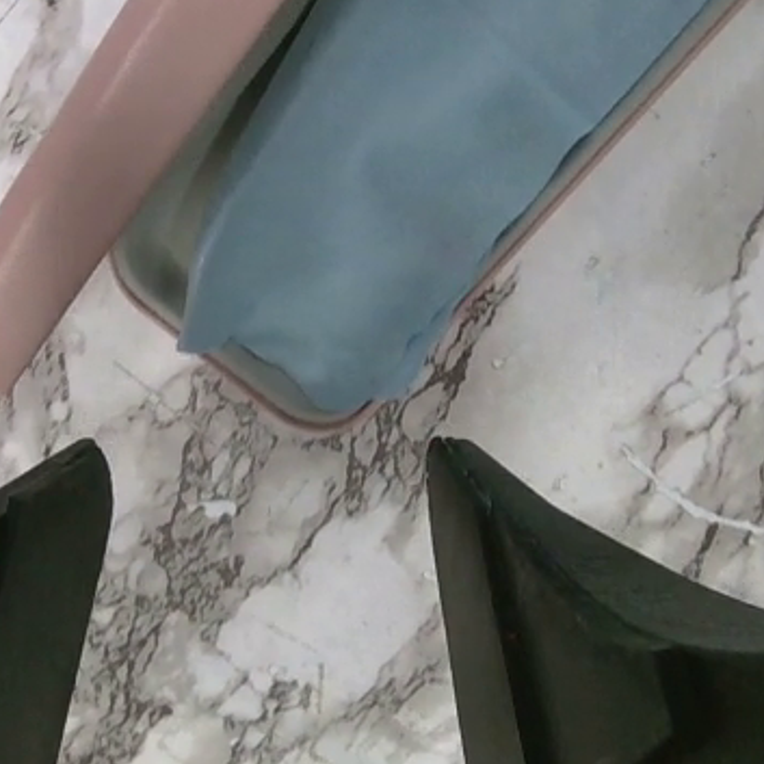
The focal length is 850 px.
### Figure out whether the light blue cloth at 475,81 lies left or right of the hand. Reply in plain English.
Aligning the TCP with the light blue cloth at 475,81 requires a shift to the right.

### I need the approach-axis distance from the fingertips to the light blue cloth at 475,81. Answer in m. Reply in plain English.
To be level with the light blue cloth at 475,81, the gripper must still advance 0.071 m.

